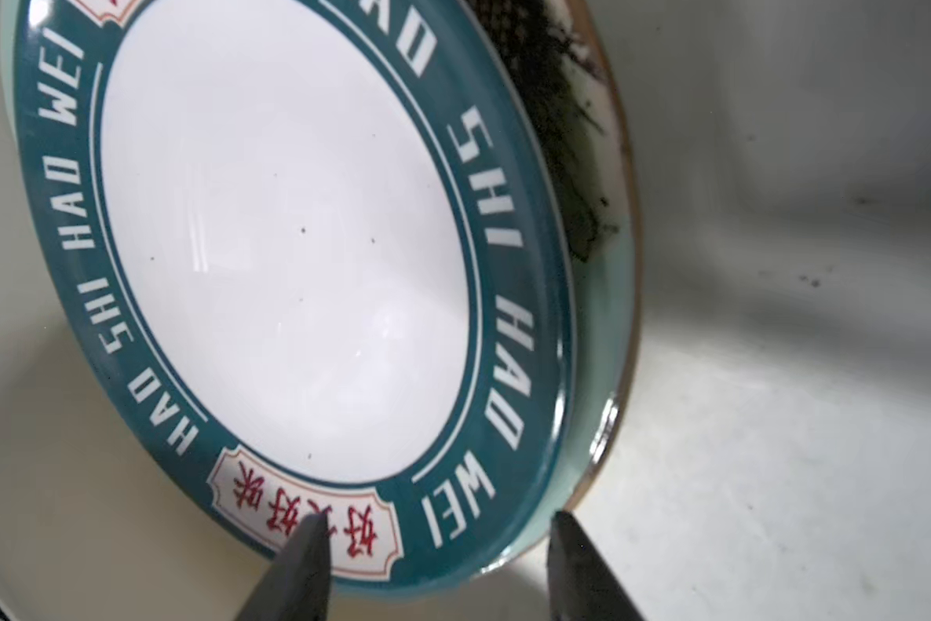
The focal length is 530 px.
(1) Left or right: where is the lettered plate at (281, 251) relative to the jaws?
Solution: Left.
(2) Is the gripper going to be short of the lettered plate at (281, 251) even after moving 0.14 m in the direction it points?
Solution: No.
